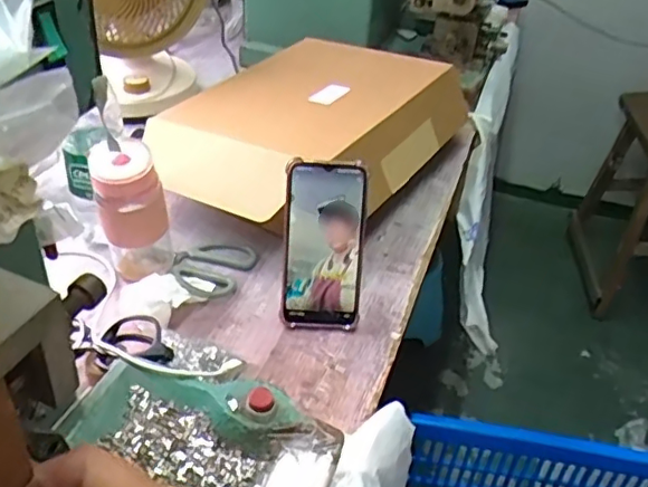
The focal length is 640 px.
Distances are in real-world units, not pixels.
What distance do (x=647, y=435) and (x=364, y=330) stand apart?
111.5cm

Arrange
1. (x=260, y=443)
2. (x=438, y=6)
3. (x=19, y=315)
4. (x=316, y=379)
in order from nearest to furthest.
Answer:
(x=19, y=315) → (x=260, y=443) → (x=316, y=379) → (x=438, y=6)

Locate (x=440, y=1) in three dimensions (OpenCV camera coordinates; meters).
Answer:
(0.198, -0.409, 1.088)

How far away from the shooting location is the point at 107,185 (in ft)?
1.988

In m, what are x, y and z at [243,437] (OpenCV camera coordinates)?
(-0.059, 0.142, 0.471)

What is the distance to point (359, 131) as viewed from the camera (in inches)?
43.46

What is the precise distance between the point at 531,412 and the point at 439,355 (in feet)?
0.879

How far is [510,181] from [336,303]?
1.821 m

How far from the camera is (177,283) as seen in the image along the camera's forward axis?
2.223 feet

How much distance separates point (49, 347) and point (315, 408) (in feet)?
1.305

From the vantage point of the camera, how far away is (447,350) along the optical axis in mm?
1663

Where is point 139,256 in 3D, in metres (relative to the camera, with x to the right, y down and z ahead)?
(-0.207, 0.014, 0.721)

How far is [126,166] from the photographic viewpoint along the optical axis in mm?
607

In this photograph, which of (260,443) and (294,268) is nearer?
(260,443)

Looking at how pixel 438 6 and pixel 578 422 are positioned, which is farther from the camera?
pixel 578 422

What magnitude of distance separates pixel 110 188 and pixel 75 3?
1.087 feet

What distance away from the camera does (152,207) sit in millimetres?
638

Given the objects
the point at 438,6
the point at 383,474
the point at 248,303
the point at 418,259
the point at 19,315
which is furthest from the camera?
the point at 438,6

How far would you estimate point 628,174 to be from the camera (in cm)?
195.5

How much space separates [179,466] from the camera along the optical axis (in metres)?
0.455

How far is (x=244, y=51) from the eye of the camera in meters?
1.222

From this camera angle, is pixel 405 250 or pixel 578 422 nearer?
pixel 405 250

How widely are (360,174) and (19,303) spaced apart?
1.493ft
